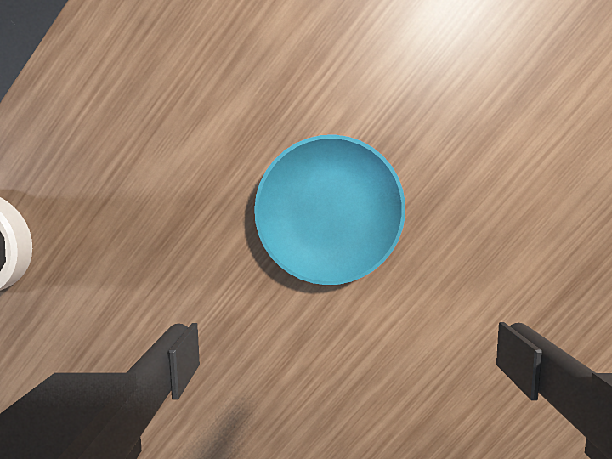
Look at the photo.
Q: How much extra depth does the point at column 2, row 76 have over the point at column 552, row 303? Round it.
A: Approx. 76 centimeters.
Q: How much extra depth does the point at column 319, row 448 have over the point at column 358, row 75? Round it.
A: Approx. 5 centimeters.
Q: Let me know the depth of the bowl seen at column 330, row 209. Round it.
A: Approx. 31 centimeters.
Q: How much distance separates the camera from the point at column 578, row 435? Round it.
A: Approx. 35 centimeters.
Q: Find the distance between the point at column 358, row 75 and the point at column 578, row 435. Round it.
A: Approx. 39 centimeters.
